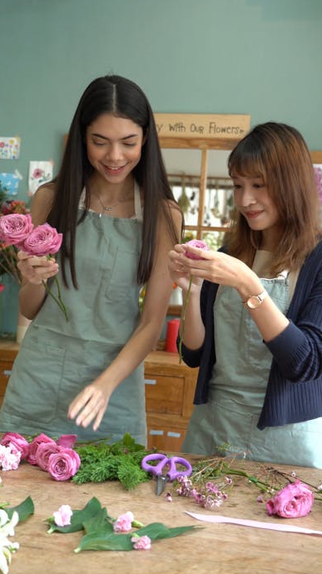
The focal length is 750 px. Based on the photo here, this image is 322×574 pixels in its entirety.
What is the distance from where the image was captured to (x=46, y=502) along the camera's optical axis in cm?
156

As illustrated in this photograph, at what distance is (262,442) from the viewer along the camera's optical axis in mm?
2044

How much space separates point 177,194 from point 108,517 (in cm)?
332

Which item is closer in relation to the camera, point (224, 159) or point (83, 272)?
point (83, 272)

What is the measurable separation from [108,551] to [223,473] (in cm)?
54

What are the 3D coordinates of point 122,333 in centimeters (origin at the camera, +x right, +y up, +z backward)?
(-12, -14, -230)

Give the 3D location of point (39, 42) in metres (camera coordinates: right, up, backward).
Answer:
(-0.77, 1.54, -4.80)

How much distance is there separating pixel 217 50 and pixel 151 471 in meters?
3.35

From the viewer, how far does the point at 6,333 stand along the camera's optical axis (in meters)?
4.92

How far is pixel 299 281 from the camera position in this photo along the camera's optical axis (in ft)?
6.83

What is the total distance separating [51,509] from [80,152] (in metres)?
1.15

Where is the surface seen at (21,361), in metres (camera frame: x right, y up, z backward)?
(-0.44, -0.23, -2.35)

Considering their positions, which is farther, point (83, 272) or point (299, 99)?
point (299, 99)

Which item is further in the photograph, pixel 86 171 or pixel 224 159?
pixel 224 159

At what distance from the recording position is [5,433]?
2.05m

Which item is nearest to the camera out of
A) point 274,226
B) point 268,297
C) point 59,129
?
point 268,297

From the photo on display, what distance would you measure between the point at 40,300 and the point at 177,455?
694mm

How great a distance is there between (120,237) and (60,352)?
402 mm

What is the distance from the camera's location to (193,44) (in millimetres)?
4575

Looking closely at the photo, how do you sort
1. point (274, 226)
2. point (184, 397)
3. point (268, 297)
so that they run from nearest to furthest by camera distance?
point (268, 297), point (274, 226), point (184, 397)

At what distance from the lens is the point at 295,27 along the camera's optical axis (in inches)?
174

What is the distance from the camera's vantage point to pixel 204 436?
215cm

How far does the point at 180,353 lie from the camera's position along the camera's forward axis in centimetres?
211
